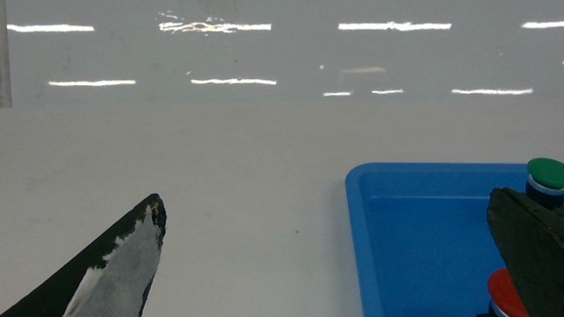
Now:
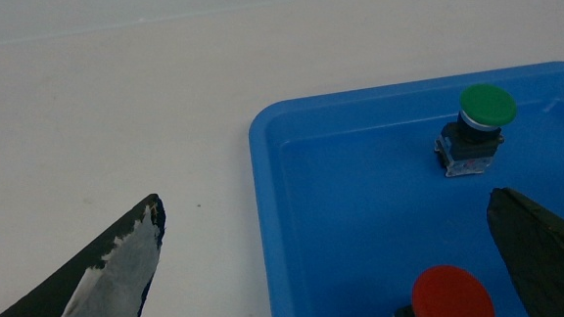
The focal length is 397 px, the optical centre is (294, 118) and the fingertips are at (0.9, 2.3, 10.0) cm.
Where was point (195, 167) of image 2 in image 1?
[295, 205]
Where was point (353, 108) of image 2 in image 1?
[433, 176]
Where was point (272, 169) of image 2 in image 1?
[364, 208]
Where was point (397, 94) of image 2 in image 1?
[470, 170]
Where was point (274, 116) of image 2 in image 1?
[366, 172]
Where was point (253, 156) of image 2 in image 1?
[348, 198]
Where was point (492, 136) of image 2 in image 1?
[557, 202]
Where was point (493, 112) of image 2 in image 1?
[557, 177]
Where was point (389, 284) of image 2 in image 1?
[462, 313]
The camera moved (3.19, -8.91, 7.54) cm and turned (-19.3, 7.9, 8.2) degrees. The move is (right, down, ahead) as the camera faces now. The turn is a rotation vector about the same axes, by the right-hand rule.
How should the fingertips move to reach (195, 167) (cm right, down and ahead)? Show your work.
Same point in image 1: (295, 205)
Lens distortion: small
Without the rotation = (295, 205) rotated by (19.3, -7.9, -8.2) degrees = (243, 73)
Parallax in y = 73 - 167 = -94 px
Pixels from centre = 73 - 118 = -45 px
Depth = (focal length * move down - pixels from centre * move ahead) / parallax = (397 * (-8.91) - (-45) * 7.54) / (-94) = (-3537.27 - (-339.3)) / (-94) = -3197.97 / (-94) = 34.0 cm
Right of the camera = (x - centre x) * depth / focal length = (195 - 294) * 34.0 / 397 = -8.5 cm
Down from the camera = (y - centre y) * depth / focal length = (167 - 118) * 34.0 / 397 = 4.2 cm
Offset = (right, down, depth) - fingertips = (-8.5, 4.2, 34.0) - (0.9, 2.3, 10.0) = (-9.4, 1.9, 24.0) cm
Between the fingers? no
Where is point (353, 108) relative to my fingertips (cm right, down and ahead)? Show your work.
Same point in image 1: (433, 176)
Lens distortion: small
Without the rotation = (433, 176) rotated by (19.3, -7.9, -8.2) degrees = (372, 25)
Parallax in y = 25 - 108 = -83 px
Pixels from centre = 25 - 118 = -93 px
Depth = (focal length * move down - pixels from centre * move ahead) / parallax = (397 * (-8.91) - (-93) * 7.54) / (-83) = (-3537.27 - (-701.22)) / (-83) = -2836.05 / (-83) = 34.2 cm
Right of the camera = (x - centre x) * depth / focal length = (353 - 294) * 34.2 / 397 = 5.1 cm
Down from the camera = (y - centre y) * depth / focal length = (108 - 118) * 34.2 / 397 = -0.9 cm
Offset = (right, down, depth) - fingertips = (5.1, -0.9, 34.2) - (0.9, 2.3, 10.0) = (4.2, -3.2, 24.2) cm
Between the fingers? no
